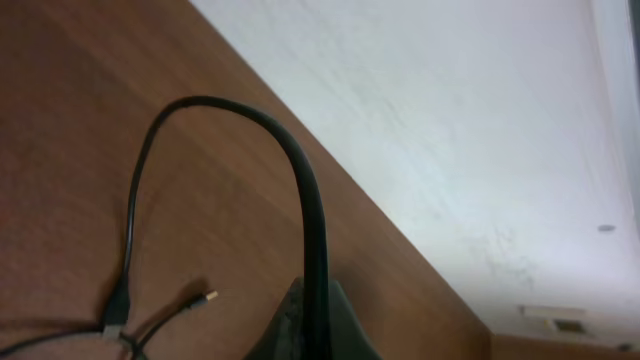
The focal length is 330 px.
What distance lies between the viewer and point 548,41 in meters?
0.319

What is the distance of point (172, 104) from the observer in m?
0.363

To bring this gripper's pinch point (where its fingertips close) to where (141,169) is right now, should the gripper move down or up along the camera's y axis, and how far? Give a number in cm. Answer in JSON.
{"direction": "up", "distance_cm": 4.5}

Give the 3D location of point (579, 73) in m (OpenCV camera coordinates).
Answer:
(0.269, -0.111, 0.333)

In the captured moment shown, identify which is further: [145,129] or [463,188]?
[463,188]

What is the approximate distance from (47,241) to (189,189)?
132mm

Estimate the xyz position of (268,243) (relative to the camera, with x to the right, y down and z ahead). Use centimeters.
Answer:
(-6.9, 8.3, 43.0)

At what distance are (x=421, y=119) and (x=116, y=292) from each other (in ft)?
1.318

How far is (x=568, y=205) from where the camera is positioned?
19.05 inches

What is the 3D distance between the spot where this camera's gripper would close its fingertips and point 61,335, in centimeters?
28.2

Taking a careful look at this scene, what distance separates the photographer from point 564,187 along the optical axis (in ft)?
1.504

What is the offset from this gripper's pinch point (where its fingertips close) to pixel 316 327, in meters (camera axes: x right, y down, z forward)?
(0.000, -0.004, -0.029)

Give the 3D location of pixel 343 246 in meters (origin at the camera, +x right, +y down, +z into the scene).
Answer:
(0.038, 0.110, 0.542)

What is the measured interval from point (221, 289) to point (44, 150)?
21.6 centimetres

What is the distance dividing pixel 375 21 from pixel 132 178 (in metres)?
0.303

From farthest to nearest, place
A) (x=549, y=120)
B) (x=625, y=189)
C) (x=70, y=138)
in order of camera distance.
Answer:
1. (x=625, y=189)
2. (x=549, y=120)
3. (x=70, y=138)

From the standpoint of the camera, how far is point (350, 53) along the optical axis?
39.5 centimetres

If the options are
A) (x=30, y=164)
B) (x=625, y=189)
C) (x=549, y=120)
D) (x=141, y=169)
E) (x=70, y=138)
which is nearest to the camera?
(x=30, y=164)

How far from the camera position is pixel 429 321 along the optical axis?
2.342 ft

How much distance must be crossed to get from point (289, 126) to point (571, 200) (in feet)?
1.424

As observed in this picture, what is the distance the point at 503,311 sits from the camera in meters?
0.852

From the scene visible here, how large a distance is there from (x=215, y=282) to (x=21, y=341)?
0.162 metres

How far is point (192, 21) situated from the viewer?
40.5cm

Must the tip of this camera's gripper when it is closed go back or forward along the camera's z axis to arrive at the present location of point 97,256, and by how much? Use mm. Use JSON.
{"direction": "forward", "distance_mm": 193}

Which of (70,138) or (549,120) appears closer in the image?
(70,138)

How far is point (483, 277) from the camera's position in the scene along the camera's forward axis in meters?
0.743

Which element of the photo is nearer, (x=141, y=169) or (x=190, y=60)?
(x=141, y=169)
